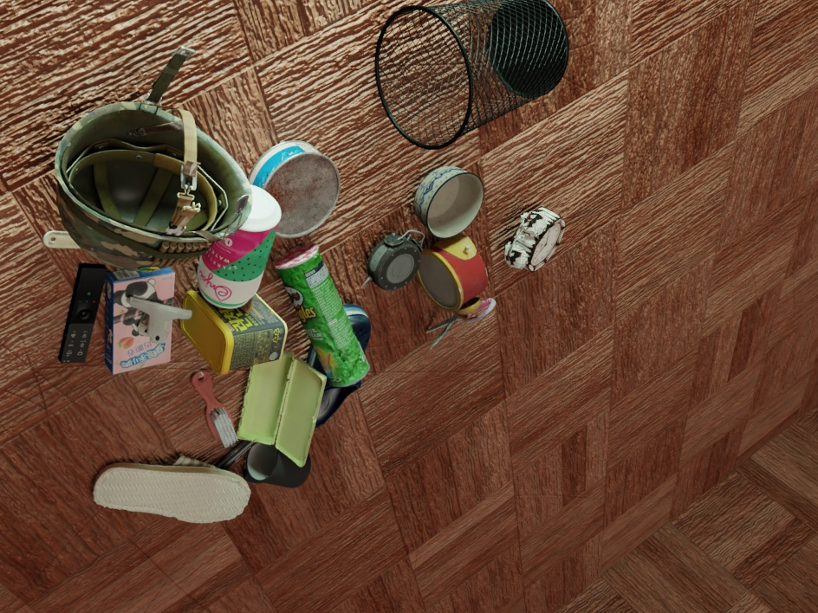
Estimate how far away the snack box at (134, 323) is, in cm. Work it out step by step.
Opposite edges: (139, 270), (139, 369)
Actual size across the line of sight ~ 13.6 cm
Apparent size = 369 - 270 = 99 px
Focal length ~ 800 px
Depth = focal length * actual size / apparent size = 800 * 13.6 / 99 = 109.9 cm
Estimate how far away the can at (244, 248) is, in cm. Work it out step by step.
Opposite edges: (279, 204), (208, 302)
Actual size across the line of sight ~ 16.3 cm
Apparent size = sqrt((279 - 208)**2 + (302 - 204)**2) = 121 px
Depth = focal length * actual size / apparent size = 800 * 16.3 / 121 = 107.8 cm
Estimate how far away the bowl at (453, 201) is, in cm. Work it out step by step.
Opposite edges: (448, 165), (448, 238)
Actual size across the line of sight ~ 11.6 cm
Apparent size = 238 - 165 = 73 px
Depth = focal length * actual size / apparent size = 800 * 11.6 / 73 = 127.1 cm
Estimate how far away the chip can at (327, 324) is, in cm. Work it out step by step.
Opposite edges: (293, 249), (352, 385)
Actual size across the line of sight ~ 22.5 cm
Apparent size = sqrt((352 - 293)**2 + (385 - 249)**2) = 148 px
Depth = focal length * actual size / apparent size = 800 * 22.5 / 148 = 121.6 cm
